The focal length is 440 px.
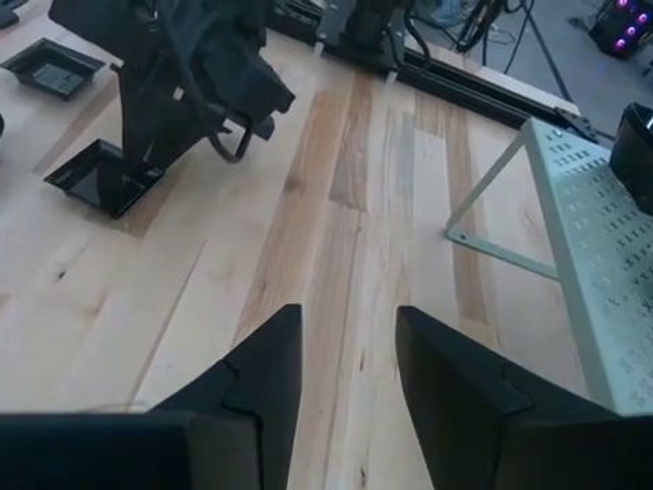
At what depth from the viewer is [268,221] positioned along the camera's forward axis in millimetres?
375

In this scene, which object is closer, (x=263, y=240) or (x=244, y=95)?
(x=244, y=95)

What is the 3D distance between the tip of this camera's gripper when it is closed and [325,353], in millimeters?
212

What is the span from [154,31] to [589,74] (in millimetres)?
4423

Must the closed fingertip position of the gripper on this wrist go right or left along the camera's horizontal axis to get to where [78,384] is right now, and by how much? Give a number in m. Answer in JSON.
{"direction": "left", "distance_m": 0.148}

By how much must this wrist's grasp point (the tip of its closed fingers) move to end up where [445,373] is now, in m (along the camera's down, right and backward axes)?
(0.003, 0.015, 0.033)

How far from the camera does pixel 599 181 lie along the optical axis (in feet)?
1.051

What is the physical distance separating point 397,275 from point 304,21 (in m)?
0.401

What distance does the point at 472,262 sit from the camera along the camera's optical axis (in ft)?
1.415

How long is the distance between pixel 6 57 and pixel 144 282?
277mm

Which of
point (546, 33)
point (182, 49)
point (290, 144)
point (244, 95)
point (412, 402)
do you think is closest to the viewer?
point (412, 402)

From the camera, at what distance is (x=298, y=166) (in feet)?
1.421

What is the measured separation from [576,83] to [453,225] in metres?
3.814

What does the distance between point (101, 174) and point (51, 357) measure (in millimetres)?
147

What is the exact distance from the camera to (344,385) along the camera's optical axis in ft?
0.990

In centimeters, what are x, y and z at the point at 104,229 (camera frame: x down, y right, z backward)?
(-1.1, -16.2, -31.3)

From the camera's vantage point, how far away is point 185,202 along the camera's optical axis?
1.169ft

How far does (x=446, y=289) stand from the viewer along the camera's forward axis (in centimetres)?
39.6

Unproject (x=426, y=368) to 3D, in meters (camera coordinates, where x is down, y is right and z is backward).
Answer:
(0.024, 0.019, -0.085)

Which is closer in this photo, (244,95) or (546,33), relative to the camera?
(244,95)

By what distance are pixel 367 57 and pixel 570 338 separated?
421 millimetres

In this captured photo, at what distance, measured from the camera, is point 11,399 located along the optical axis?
22.8 centimetres

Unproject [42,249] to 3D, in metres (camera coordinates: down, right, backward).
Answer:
(0.003, -0.192, -0.287)

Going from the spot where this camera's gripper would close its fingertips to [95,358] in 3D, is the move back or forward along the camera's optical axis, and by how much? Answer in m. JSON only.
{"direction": "forward", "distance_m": 0.146}

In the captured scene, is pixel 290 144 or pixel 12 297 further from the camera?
pixel 290 144

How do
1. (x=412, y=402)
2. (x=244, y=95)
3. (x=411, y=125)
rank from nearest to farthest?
(x=412, y=402) < (x=244, y=95) < (x=411, y=125)

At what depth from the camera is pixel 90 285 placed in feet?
0.931
